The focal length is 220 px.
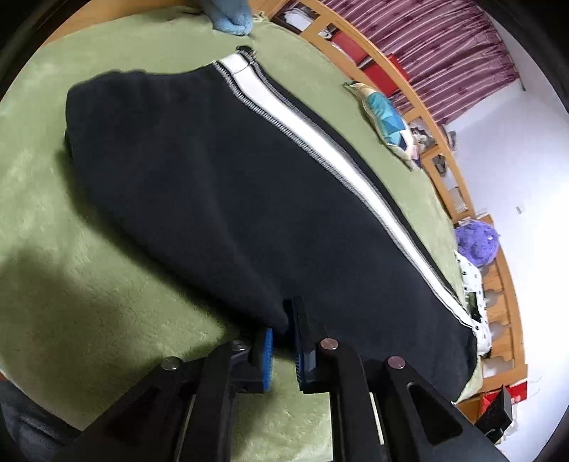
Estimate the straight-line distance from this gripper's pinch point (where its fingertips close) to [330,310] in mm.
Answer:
37

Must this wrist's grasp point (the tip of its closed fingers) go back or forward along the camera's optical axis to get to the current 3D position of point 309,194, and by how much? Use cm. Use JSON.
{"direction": "forward", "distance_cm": 2.6}

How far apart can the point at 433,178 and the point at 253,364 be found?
1507mm

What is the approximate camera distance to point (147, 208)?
0.09 meters

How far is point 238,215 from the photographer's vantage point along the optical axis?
12.3 cm

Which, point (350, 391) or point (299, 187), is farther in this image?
point (299, 187)

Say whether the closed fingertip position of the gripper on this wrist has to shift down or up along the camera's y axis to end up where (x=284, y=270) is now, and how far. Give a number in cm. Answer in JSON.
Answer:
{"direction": "up", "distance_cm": 2.1}

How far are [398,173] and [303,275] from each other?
0.57 m

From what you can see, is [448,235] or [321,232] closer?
[321,232]

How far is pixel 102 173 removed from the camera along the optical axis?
7.4 cm

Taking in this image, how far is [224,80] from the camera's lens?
139 millimetres

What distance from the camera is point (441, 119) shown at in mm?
1726

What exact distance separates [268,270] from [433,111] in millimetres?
2830

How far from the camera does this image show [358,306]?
158 millimetres

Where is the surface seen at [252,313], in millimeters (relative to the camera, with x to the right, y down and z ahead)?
(-14, 32, 103)

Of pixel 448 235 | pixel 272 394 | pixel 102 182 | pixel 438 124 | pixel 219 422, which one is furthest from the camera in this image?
pixel 438 124

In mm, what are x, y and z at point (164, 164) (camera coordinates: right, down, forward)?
(-60, -43, 96)

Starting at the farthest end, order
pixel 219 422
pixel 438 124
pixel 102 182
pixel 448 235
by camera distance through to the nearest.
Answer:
pixel 438 124 → pixel 448 235 → pixel 102 182 → pixel 219 422

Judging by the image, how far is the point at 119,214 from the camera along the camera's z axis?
0.08m

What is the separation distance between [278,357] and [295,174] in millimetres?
124

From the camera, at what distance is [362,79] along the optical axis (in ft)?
2.51

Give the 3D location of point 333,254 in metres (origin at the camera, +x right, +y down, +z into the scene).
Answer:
(0.038, 0.005, 0.156)

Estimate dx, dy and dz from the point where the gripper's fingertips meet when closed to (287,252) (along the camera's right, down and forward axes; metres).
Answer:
(0.004, -0.032, 0.005)

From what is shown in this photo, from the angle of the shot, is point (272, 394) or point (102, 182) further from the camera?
point (272, 394)

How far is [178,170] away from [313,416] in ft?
0.54

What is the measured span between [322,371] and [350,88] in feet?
2.98

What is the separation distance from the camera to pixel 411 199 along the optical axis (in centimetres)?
53.1
